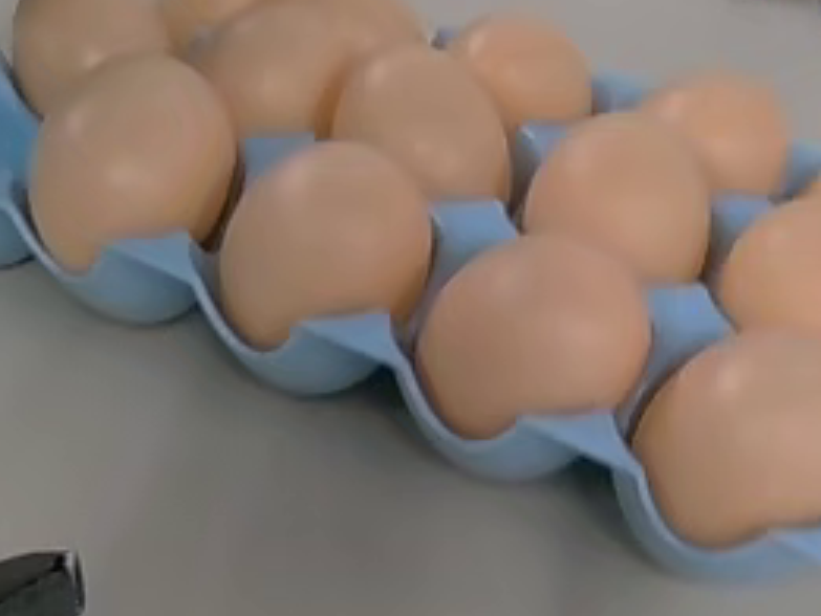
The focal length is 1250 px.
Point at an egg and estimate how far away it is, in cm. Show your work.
Location: (762, 435)
Edges: (739, 335), (782, 525)
Span in pixels = √((782 − 739)² + (525 − 335)²) = 195 px
Real span ≈ 3.7 cm
Distance from the camera = focal length × real span ÷ span in pixels = 1250 × 3.7 ÷ 195 = 23.7 cm
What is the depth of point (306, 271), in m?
0.244
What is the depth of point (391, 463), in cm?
26.6
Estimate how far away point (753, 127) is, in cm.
30.4
